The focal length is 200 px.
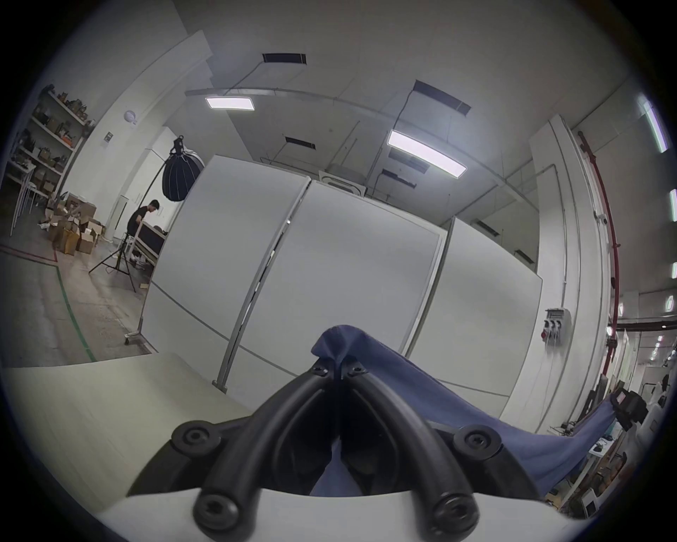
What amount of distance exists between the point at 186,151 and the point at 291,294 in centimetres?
280.5

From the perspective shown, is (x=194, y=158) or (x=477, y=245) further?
(x=194, y=158)

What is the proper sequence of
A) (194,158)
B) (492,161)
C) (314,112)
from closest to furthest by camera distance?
1. (194,158)
2. (492,161)
3. (314,112)

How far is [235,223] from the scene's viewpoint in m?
1.25

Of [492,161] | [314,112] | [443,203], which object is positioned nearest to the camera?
[492,161]

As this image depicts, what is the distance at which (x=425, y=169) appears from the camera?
5215 millimetres

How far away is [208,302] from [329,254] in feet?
2.94

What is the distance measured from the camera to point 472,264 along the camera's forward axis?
1236 mm

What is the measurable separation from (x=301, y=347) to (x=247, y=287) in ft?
1.67

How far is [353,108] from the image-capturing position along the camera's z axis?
293.9cm

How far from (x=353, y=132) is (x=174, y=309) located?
5.93 metres

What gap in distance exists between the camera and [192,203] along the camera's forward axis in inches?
50.09

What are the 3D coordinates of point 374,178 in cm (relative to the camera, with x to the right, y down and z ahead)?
(130.8, -341.6, 671.3)

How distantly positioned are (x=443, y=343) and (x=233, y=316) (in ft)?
4.53

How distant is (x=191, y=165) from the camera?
2.10 metres

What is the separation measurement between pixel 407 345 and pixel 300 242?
3.081ft

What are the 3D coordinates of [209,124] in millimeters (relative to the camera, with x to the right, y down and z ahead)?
(-4711, -5416, 4995)

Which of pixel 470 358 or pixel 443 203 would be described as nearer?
pixel 470 358

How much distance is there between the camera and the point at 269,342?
3.793 feet

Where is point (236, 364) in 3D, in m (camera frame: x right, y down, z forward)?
(-0.678, 0.611, 1.125)

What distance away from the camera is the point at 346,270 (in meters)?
1.23

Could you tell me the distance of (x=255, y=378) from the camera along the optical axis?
1116 mm
